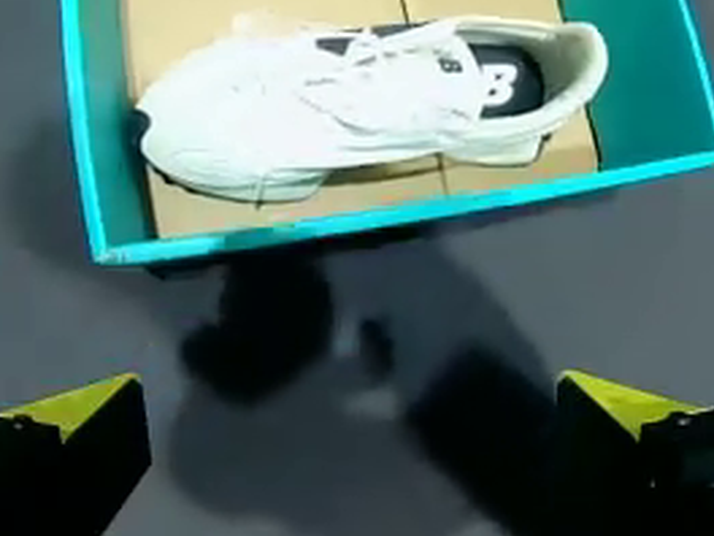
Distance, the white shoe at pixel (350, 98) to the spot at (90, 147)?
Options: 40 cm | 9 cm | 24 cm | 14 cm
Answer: 14 cm
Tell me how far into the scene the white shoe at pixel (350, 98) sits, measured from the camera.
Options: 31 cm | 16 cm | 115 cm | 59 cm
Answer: 31 cm
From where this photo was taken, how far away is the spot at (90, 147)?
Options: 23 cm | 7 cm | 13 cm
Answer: 23 cm
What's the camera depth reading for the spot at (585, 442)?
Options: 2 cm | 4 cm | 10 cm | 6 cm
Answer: 10 cm
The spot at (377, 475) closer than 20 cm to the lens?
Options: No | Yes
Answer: No
